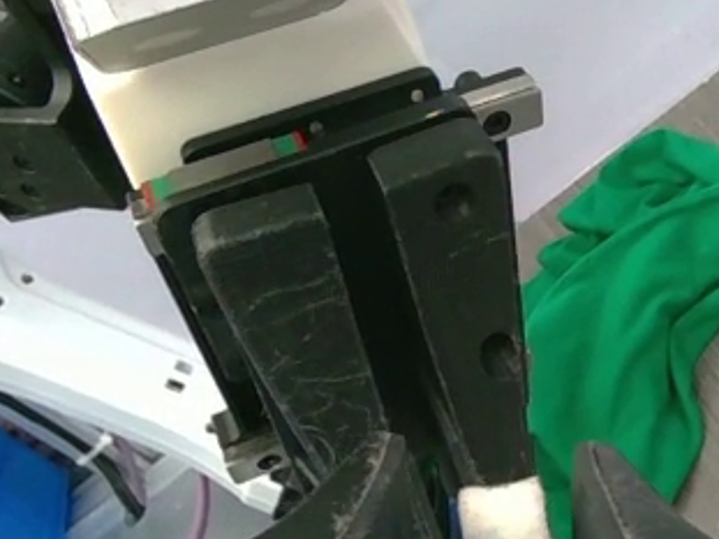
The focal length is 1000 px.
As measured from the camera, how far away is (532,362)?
541 mm

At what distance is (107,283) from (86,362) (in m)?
0.311

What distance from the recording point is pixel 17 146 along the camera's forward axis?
0.286 meters

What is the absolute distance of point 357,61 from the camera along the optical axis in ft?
0.600

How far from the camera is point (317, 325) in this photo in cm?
17.9

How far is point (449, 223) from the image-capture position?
0.178 m

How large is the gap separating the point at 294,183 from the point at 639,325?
401mm

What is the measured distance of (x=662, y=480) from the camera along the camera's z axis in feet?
1.652

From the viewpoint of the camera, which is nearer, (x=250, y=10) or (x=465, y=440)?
(x=250, y=10)

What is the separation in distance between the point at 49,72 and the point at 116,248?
50.4cm

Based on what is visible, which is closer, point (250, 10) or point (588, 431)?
point (250, 10)

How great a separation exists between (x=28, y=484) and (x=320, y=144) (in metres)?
0.758

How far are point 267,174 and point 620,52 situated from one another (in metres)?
0.637

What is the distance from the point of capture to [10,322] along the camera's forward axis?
48.6cm

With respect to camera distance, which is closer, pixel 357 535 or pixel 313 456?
pixel 357 535

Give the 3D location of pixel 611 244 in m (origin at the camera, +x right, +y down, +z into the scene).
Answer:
(0.147, -0.015, 0.571)

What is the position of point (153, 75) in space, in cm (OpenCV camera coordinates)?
(-3.3, -3.2, 17.6)

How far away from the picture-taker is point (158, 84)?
0.578ft

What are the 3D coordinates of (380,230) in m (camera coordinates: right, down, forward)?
(0.004, -0.007, 0.184)

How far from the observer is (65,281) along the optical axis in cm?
78.4

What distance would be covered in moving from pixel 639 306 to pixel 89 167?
1.154ft

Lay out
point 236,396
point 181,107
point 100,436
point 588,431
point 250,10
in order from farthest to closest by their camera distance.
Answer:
point 100,436, point 588,431, point 236,396, point 181,107, point 250,10

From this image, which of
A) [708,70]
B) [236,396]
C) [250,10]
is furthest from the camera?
[708,70]
